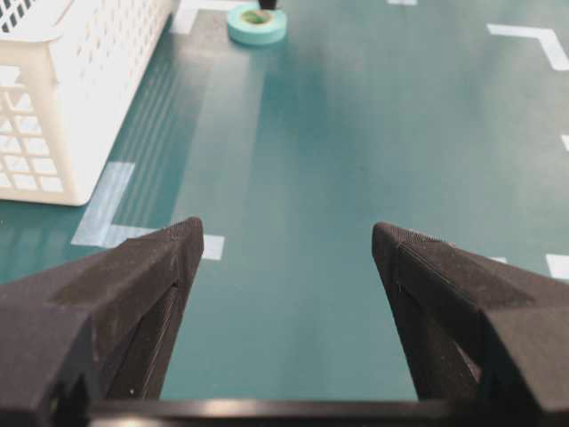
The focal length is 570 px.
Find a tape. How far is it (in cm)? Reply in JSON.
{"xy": [253, 27], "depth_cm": 48.6}
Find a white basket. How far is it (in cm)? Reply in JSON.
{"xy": [76, 55], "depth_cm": 28.5}
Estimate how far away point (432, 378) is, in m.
0.12
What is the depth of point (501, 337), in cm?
9.0
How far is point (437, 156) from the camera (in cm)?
40.0
